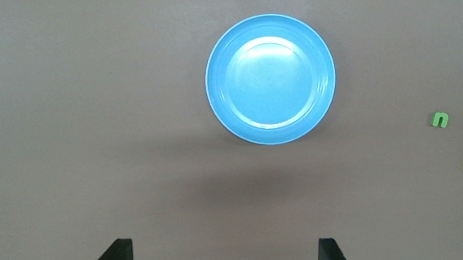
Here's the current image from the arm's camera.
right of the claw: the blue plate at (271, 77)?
yes
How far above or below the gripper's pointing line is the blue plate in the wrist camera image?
up 10.9 centimeters
